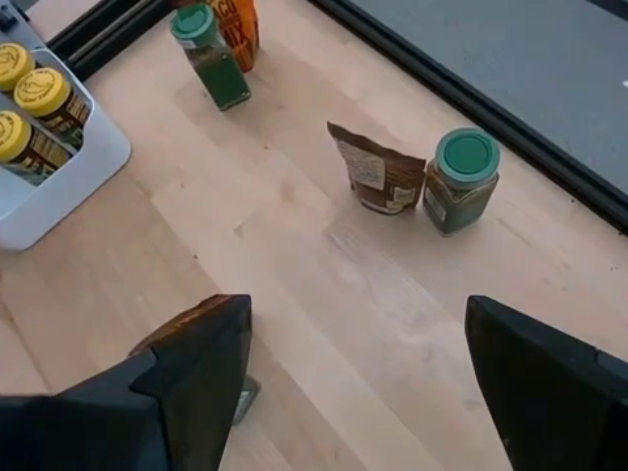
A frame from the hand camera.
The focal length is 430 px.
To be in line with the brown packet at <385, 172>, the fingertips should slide 4.2 centimetres right.
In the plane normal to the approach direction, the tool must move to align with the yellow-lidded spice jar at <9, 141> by 28.8 centimetres left and 0.3 centimetres up.
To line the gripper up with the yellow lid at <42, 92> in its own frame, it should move 26.6 centimetres left and 4.4 centimetres up.
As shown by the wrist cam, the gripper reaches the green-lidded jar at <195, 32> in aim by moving up.
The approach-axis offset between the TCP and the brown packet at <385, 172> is 23.9 centimetres.
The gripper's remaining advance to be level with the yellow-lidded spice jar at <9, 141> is 28.6 centimetres.
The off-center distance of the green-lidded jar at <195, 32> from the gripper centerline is 12.6 centimetres left.
